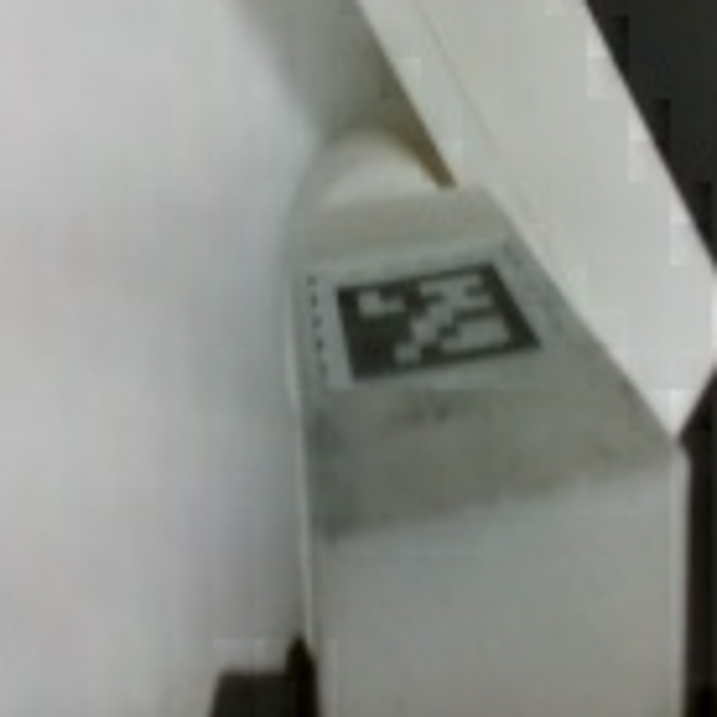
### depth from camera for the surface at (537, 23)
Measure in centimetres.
about 13.4 cm

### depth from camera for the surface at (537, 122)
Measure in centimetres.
about 13.7 cm

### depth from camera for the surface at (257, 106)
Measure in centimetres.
about 15.7 cm

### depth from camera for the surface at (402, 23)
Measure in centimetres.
about 13.2 cm

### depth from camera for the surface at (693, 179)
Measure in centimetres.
about 16.8 cm

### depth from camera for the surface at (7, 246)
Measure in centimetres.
about 15.7 cm

